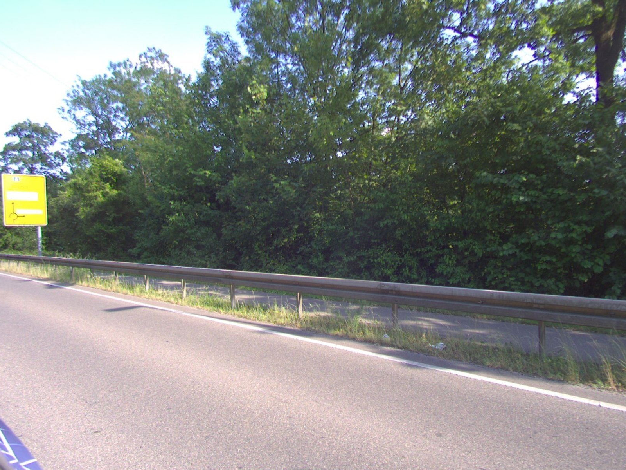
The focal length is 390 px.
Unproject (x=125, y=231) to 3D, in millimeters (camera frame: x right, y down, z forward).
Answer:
(-10499, -211, 21609)

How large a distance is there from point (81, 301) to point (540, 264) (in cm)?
1044

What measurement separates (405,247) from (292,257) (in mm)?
4095

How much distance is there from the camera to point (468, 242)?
327 inches

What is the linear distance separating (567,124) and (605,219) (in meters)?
1.81

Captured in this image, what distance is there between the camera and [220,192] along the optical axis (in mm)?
16326

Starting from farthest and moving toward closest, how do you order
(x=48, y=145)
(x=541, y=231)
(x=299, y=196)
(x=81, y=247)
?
(x=48, y=145) → (x=81, y=247) → (x=299, y=196) → (x=541, y=231)

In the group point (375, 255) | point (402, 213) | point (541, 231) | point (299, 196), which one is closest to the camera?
point (541, 231)

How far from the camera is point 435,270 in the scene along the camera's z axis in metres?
10.3

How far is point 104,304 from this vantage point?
9.10 metres

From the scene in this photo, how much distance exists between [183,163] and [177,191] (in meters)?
1.31

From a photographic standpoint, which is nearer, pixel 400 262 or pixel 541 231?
pixel 541 231

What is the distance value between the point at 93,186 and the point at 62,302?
13.5 meters

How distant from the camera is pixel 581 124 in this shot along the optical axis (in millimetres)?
7515

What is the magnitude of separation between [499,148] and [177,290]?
926cm

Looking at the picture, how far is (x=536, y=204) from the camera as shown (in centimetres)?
744

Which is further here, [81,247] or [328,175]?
[81,247]

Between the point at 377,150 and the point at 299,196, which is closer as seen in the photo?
the point at 299,196

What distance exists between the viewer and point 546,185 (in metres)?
7.45

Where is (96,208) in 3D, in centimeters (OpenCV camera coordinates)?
(-1161, -139, 2069)

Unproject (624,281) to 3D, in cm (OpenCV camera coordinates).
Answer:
(592, 86, 753)

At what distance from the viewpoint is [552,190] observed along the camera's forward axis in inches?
284

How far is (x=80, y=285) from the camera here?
1273 cm
